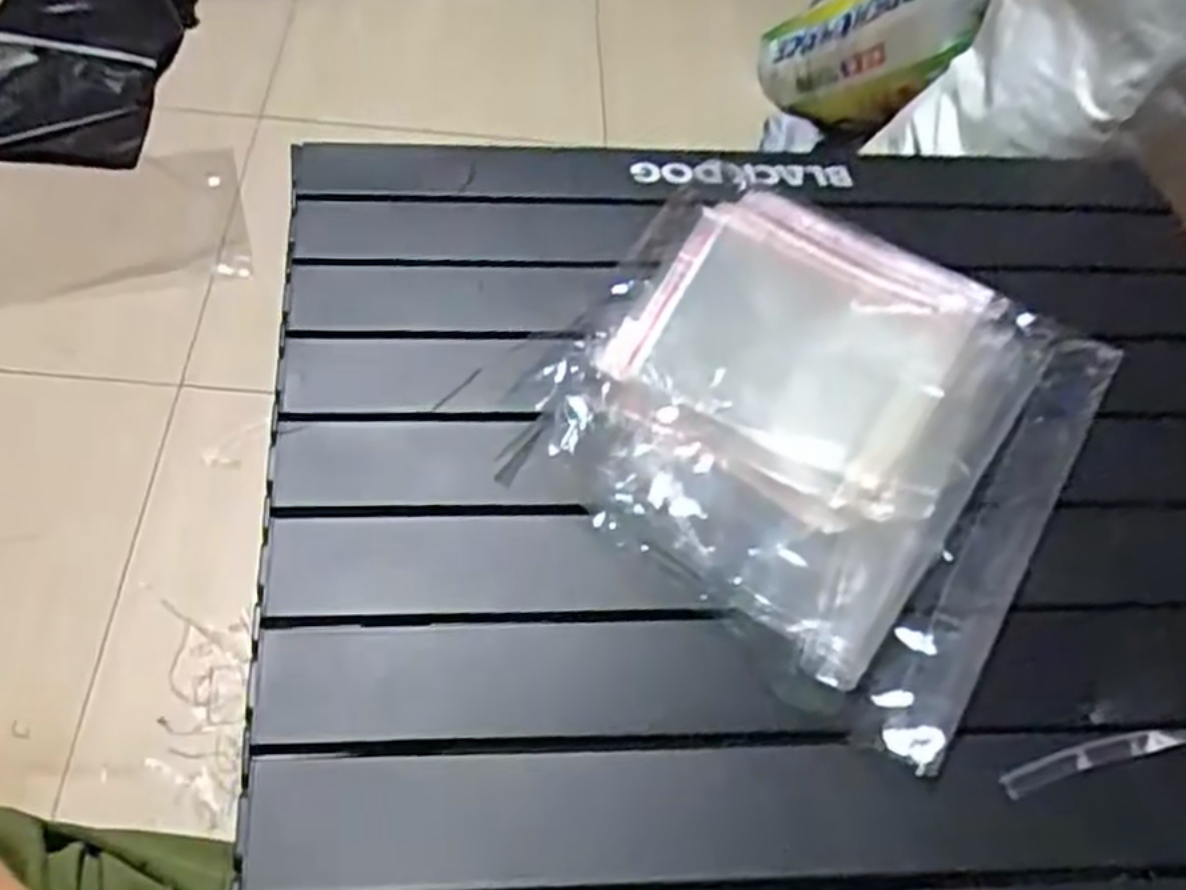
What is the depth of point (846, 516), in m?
0.485
